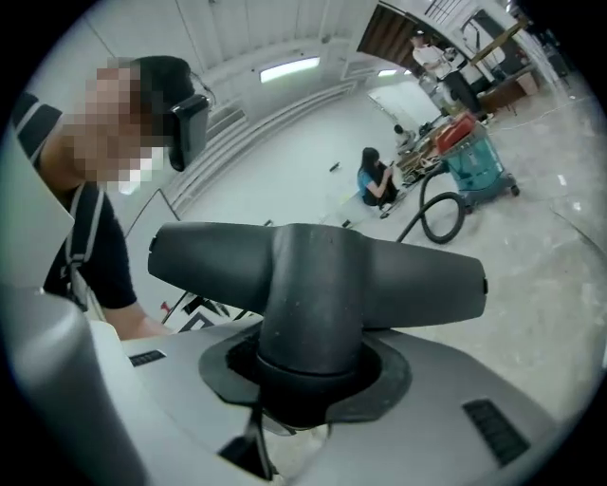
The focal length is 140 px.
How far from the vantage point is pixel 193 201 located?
7.740 feet

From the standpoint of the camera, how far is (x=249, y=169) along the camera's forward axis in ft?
8.263

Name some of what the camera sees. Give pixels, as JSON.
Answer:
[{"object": "dark grey T-shaped nozzle", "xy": [312, 270]}]

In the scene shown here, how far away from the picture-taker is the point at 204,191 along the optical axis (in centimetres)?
238.7

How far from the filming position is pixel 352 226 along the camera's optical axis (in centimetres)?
240.8

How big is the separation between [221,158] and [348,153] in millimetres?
2522

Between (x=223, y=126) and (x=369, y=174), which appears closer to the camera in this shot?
(x=369, y=174)

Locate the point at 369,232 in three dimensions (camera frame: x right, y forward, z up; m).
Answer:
(0.693, 1.542, 0.136)

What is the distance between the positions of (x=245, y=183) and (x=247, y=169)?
11.96 inches

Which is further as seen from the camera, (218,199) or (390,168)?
(218,199)

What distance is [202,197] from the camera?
2407 mm

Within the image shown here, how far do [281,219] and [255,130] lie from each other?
1.734 m

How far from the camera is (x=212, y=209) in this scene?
2438 mm

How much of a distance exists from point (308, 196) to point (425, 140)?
2608 mm

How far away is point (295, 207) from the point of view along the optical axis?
2.624m

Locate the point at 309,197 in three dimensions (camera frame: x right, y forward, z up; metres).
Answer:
(0.037, 2.653, 0.878)

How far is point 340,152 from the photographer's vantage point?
106.69 inches
